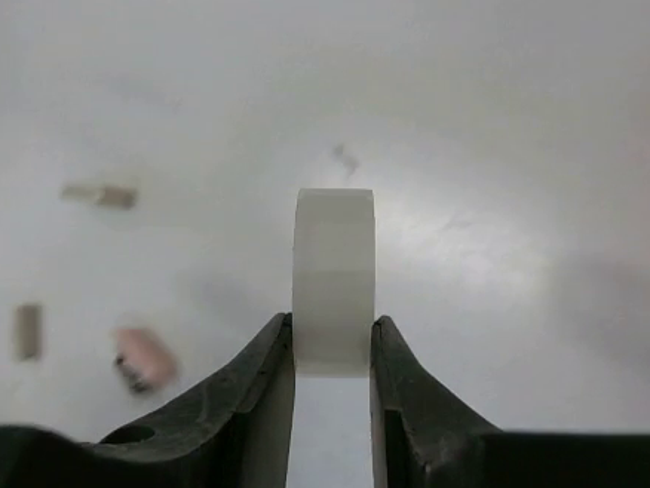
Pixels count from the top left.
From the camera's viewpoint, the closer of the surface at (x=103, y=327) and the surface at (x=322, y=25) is the surface at (x=322, y=25).
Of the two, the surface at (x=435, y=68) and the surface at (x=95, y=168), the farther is the surface at (x=95, y=168).
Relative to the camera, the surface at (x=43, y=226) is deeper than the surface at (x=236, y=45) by 4 in.
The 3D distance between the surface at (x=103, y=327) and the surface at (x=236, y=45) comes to 11 in.
